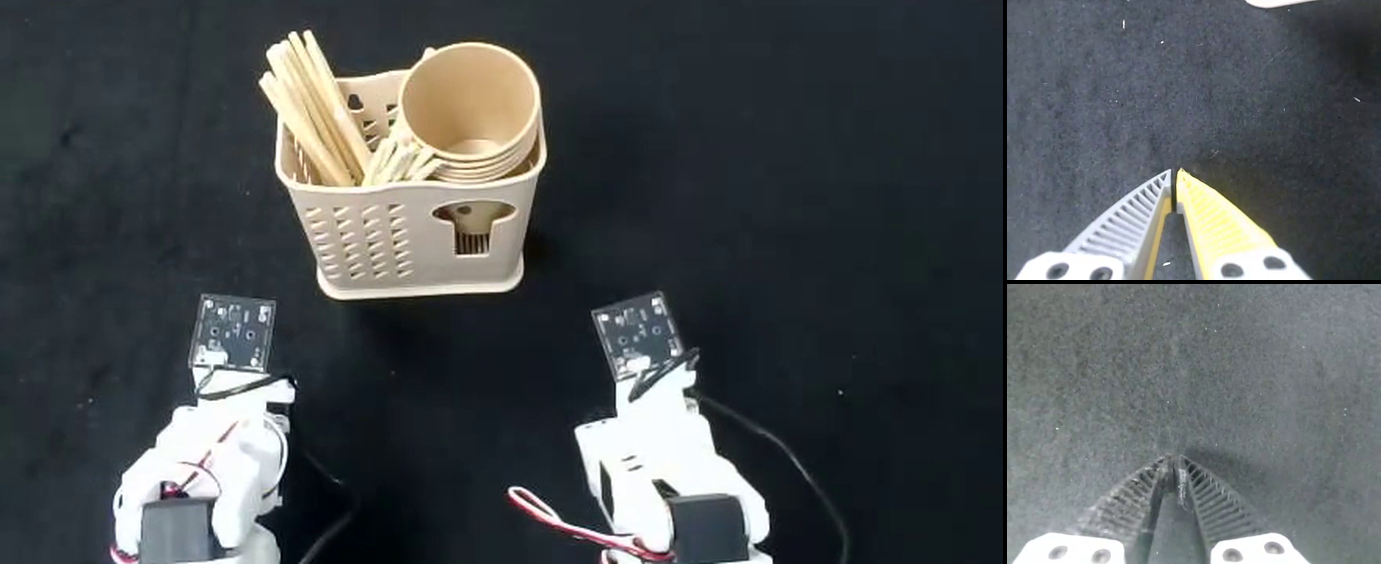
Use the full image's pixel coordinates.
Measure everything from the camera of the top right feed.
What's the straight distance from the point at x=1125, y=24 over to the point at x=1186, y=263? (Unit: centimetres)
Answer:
13.1 cm
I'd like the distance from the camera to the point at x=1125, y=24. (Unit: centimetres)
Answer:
14.8 cm
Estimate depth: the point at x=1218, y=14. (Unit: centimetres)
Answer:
14.4 cm
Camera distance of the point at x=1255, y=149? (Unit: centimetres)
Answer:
13.5 cm
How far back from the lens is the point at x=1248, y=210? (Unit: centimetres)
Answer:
13.2 cm
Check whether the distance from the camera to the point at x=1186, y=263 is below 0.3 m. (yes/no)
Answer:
yes
